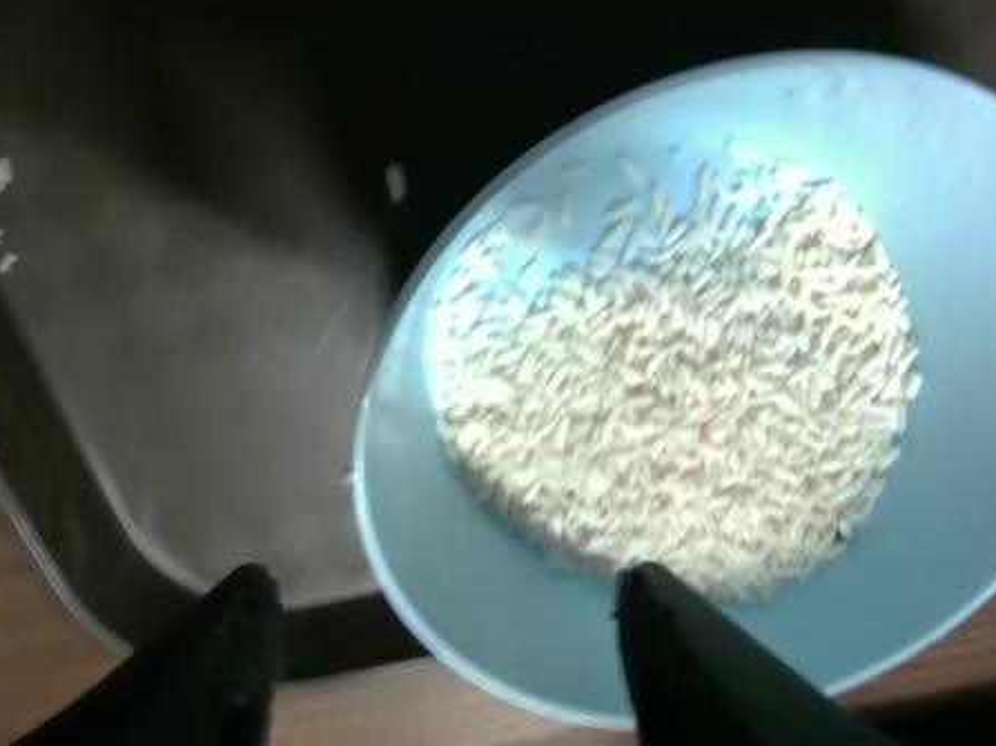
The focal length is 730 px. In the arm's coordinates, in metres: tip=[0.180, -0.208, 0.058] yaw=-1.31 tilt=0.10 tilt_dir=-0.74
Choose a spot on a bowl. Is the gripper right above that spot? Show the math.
Bowl: pixel (963, 179)
Where the gripper would land: (418, 428)
Gap right in the picture ≈ 0.084 m
Gap up in the picture ≈ 0.050 m
Picture right, in the arm's axes = (cos(yaw), sin(yaw)) = (cos(-1.31), sin(-1.31)) = (0.258, -0.966)
Picture up, in the arm's axes = (-sin(yaw), cos(yaw)) = (0.966, 0.258)
Move = gap right × picture right + gap up × picture up = 0.084 × (0.258, -0.966) + 0.050 × (0.966, 0.258) = (0.070, -0.068) m
Goal = tip + move = (0.180, -0.208) + (0.070, -0.068) = (0.250, -0.276) m
Distance to move = √(0.070² + (-0.068)²) = 0.098 m
Lined up (within 0.02 m)? 0.098 ≥ 0.02, so no
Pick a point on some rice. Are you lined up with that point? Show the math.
Rice: pixel (671, 397)
Where the gripper would land: (418, 428)
Gap right in the picture ≈ 0.054 m
Gap up in the picture ≈ -0.001 m
Picture right, in the arm's axes = (cos(yaw), sin(yaw)) = (cos(-1.31), sin(-1.31)) = (0.258, -0.966)
Picture up, in the arm's axes = (-sin(yaw), cos(yaw)) = (0.966, 0.258)
Move = gap right × picture right + gap up × picture up = 0.054 × (0.258, -0.966) + (-0.001) × (0.966, 0.258) = (0.013, -0.052) m
Goal = tip + move = (0.180, -0.208) + (0.013, -0.052) = (0.193, -0.260) m
Distance to move = √(0.013² + (-0.052)²) = 0.054 m
Lined up (within 0.02 m)? 0.054 ≥ 0.02, so no
